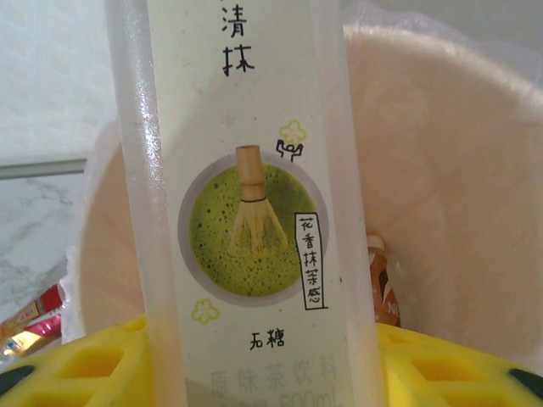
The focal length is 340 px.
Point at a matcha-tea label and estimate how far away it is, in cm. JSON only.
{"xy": [259, 288], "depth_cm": 6.7}
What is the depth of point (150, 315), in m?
0.07
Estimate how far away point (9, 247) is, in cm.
54.5
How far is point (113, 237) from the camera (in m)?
0.20
